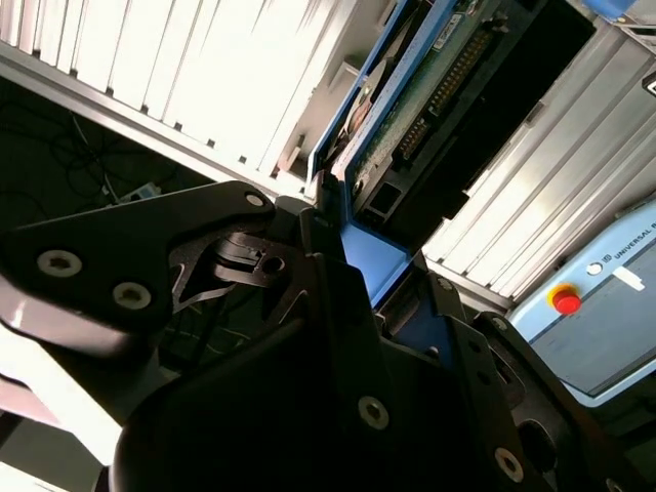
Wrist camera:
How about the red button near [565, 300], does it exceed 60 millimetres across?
No

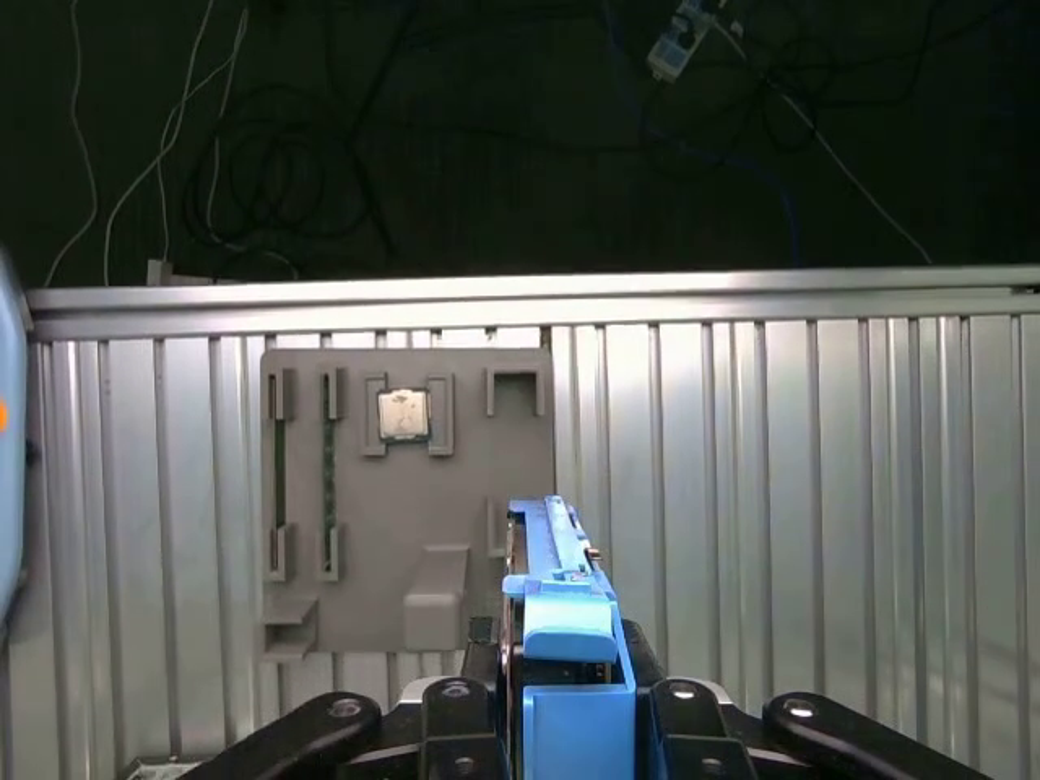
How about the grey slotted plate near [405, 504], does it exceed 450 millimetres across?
No

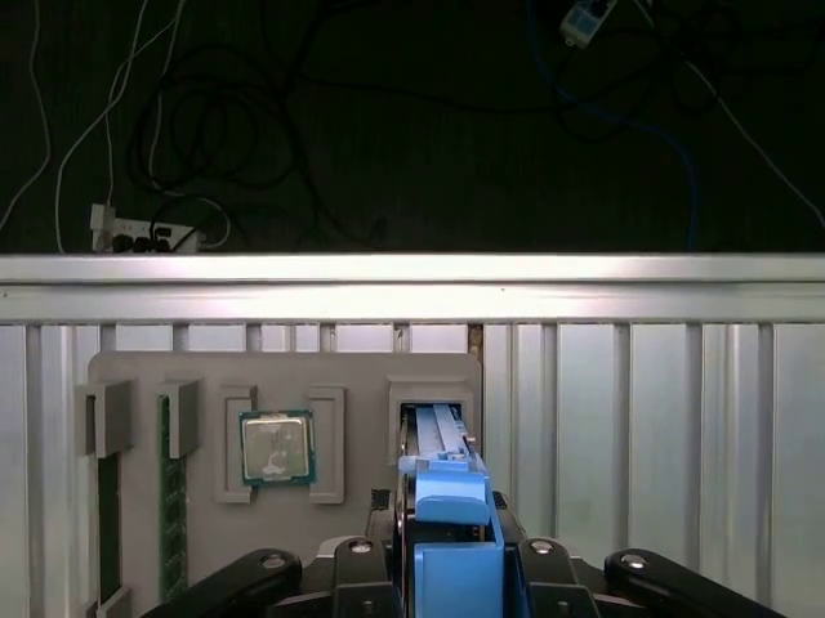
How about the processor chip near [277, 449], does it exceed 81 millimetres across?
No

